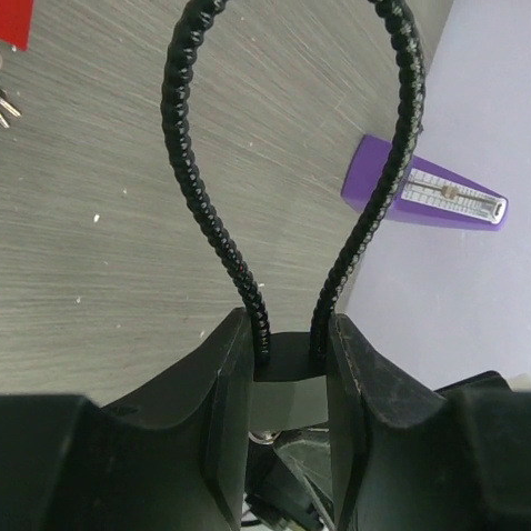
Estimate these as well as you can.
Which vertical edge of the frame is not the closest one to the red padlock, left or right?
Right
If only the red padlock can be moved, which way, left or right, should it go in the camera image to line up with the gripper?
Right
